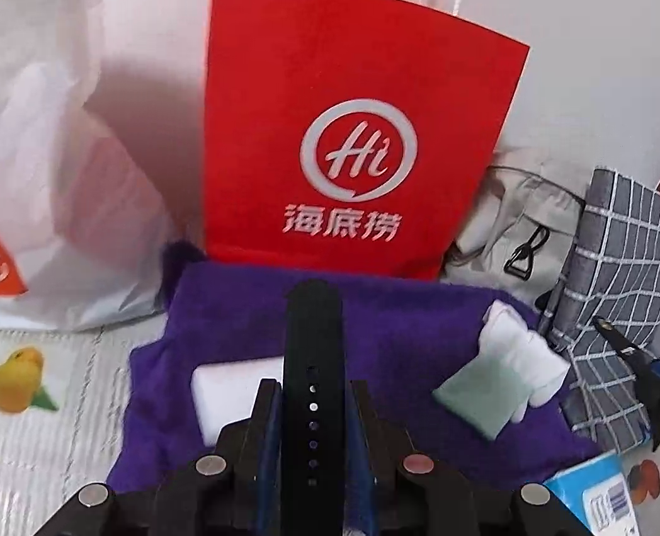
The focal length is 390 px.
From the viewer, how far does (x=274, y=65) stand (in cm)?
22.2

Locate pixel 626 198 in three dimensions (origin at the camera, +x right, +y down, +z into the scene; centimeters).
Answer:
(29.1, -7.3, 29.4)

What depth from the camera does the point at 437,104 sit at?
0.829ft

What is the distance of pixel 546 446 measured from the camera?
0.874 feet

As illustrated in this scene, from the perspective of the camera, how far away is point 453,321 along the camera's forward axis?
0.37 meters

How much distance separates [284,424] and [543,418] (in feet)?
0.94

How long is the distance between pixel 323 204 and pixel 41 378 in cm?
27.1

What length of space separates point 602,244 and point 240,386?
0.34 meters

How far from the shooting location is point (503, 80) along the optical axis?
0.24 meters

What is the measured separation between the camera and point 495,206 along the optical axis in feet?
1.18

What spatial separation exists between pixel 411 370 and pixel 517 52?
0.905 feet

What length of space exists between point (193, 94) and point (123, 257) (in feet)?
0.57

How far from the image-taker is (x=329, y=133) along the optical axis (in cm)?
26.0

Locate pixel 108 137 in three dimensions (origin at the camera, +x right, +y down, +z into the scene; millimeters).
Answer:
(-148, -91, 221)

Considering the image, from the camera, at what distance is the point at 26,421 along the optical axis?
0.692 feet

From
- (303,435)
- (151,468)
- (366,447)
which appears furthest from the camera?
(151,468)

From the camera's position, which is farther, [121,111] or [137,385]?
[121,111]

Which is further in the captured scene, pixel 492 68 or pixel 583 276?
pixel 583 276

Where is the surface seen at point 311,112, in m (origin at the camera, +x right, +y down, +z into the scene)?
(-0.012, -0.105, 0.247)

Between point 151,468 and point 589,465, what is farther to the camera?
point 589,465

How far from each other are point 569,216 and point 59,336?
496mm

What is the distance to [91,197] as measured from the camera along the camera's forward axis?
0.21 metres

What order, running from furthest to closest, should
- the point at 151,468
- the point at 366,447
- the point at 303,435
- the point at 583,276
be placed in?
the point at 583,276 > the point at 151,468 > the point at 303,435 > the point at 366,447
